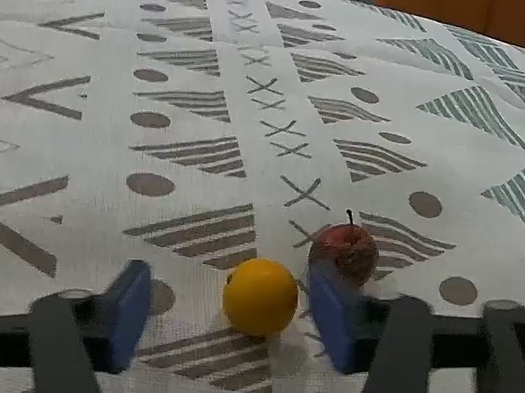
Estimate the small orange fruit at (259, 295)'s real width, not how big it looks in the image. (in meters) 0.024 metres.
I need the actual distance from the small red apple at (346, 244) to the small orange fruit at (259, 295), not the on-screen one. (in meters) 0.045 metres.
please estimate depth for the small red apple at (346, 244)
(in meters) 0.188 metres.
